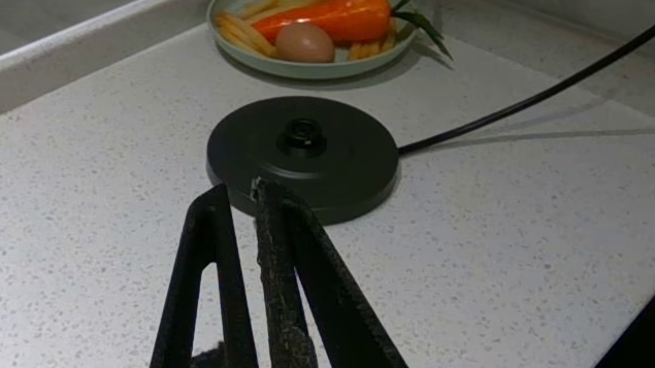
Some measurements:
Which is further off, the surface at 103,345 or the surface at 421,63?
the surface at 421,63
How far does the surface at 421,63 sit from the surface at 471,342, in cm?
30.2 centimetres
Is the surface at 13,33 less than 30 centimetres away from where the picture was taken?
no
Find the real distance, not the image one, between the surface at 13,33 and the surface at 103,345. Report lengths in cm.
29.6 centimetres
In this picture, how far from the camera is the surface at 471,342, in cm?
39.2 centimetres
